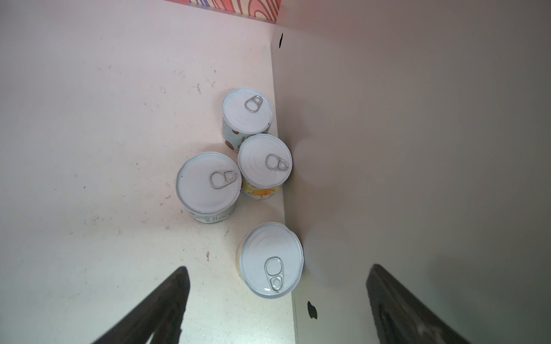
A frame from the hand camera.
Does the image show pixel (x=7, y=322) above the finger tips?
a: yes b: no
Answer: b
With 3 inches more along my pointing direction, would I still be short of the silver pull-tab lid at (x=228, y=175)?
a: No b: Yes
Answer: b
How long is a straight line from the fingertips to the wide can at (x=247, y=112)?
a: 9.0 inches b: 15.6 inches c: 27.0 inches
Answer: a
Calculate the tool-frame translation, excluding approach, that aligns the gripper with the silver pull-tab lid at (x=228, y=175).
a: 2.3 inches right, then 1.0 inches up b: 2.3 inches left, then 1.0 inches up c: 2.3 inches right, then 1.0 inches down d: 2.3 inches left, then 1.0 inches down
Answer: d
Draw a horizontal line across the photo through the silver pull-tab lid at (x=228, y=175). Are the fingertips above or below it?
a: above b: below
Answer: b
